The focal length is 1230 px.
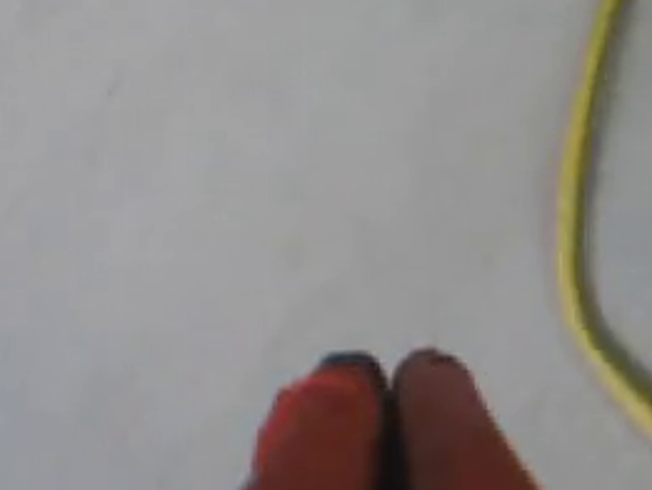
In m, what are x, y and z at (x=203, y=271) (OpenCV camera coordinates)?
(-0.024, 0.005, 0.249)

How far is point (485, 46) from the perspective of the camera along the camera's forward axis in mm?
252

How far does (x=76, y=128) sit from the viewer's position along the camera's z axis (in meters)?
0.25

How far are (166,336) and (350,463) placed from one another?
0.16m

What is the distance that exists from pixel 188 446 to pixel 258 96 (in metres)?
0.07

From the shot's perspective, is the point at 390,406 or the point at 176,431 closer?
the point at 390,406

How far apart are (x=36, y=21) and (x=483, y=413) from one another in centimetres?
17.9

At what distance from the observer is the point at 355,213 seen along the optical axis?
249mm

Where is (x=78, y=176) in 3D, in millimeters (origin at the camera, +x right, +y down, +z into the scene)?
(-50, -14, 252)

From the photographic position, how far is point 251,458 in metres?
0.24

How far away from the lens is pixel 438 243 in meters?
0.25

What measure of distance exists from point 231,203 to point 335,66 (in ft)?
0.12

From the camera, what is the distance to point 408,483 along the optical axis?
0.309 feet

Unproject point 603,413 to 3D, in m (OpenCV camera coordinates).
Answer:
(0.054, 0.033, 0.243)

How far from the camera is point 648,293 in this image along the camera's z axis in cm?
24.4

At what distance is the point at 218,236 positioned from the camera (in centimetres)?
25.0

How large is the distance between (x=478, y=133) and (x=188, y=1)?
0.219ft

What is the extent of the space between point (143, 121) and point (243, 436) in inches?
2.61

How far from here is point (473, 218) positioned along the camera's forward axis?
248 mm
